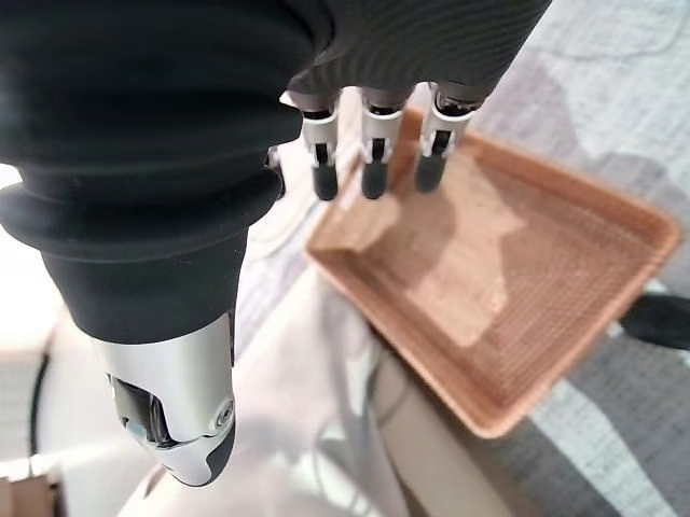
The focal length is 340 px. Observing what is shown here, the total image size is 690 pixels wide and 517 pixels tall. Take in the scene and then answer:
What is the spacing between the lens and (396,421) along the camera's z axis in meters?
0.39

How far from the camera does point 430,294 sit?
0.50m

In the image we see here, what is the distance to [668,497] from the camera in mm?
407

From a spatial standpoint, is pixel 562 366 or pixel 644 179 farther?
pixel 644 179

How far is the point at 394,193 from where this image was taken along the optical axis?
56.3cm

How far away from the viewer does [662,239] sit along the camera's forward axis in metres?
0.31

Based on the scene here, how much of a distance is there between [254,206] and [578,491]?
614 mm

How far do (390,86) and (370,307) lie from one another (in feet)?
1.23

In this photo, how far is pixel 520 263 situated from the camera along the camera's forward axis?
44.0cm

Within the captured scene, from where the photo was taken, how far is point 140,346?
0.06 meters

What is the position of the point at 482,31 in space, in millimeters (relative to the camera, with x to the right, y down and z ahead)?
(38, -62, 86)

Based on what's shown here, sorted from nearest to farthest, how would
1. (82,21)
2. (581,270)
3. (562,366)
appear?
(82,21) → (562,366) → (581,270)

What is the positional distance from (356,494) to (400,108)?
33.7 cm

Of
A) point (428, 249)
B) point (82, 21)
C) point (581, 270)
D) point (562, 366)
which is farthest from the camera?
point (428, 249)

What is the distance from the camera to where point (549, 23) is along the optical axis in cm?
57.3

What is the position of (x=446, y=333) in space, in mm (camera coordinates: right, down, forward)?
(161, 84, 476)

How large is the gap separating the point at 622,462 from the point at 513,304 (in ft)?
0.84

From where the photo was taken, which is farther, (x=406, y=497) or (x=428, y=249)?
(x=428, y=249)

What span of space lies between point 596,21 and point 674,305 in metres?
0.46

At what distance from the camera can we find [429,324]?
494mm

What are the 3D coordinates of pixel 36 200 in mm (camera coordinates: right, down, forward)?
(-41, -10, 46)

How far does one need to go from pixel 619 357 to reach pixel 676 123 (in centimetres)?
33.1
